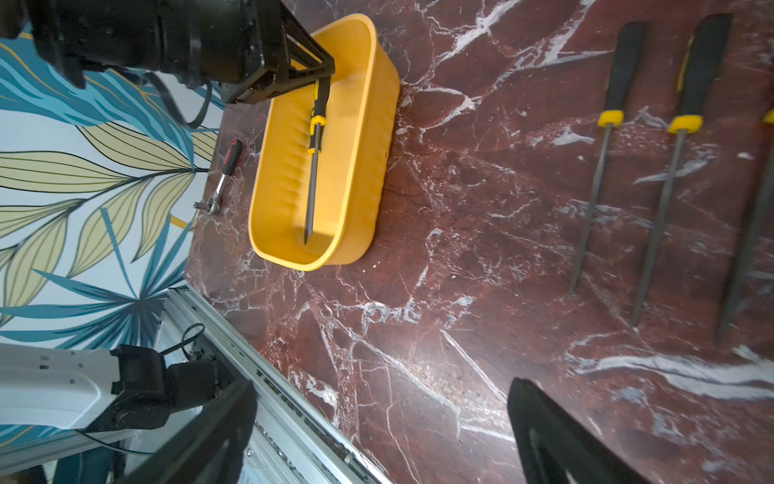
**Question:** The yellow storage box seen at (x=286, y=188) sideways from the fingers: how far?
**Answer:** It's 13.0 cm to the left.

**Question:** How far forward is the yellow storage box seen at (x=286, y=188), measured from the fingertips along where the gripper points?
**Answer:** The yellow storage box seen at (x=286, y=188) is 29.1 cm ahead.

